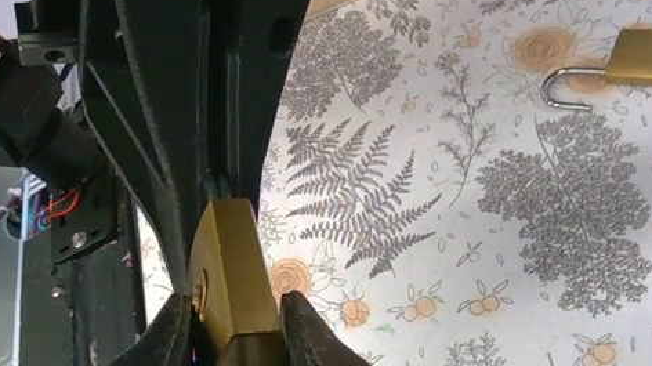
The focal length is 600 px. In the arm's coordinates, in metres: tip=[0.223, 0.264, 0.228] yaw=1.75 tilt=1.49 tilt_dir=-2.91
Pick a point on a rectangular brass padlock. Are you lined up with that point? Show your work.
Rectangular brass padlock: pixel (643, 49)
Going straight down, the gripper lands at: (241, 302)
Offset right in the picture ≈ 0.163 m
Offset up in the picture ≈ 0.221 m
Picture right, in the arm's axes = (cos(yaw), sin(yaw)) = (cos(1.75), sin(1.75)) = (-0.178, 0.984)
Picture up, in the arm's axes = (-sin(yaw), cos(yaw)) = (-0.984, -0.178)
Move = offset right × picture right + offset up × picture up = 0.163 × (-0.178, 0.984) + 0.221 × (-0.984, -0.178) = (-0.246, 0.121) m
Target = tip + move = (0.223, 0.264) + (-0.246, 0.121) = (-0.023, 0.385) m
Distance to move = √((-0.246)² + 0.121²) = 0.274 m
Lined up (within 0.02 m)? 0.274 ≥ 0.02, so no
